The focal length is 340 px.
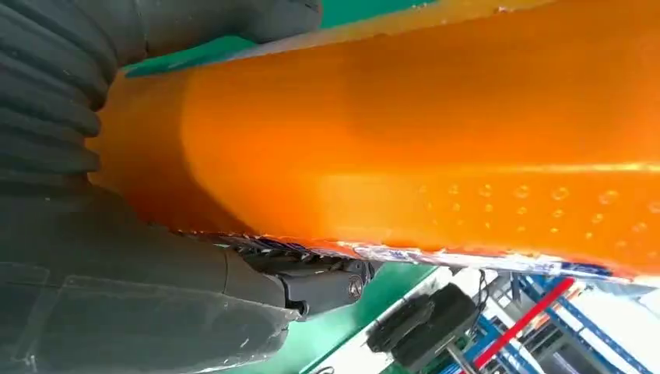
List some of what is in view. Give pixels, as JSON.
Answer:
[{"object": "bottle", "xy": [436, 132]}]

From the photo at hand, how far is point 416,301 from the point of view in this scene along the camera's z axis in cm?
84.2

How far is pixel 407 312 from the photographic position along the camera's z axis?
821 mm
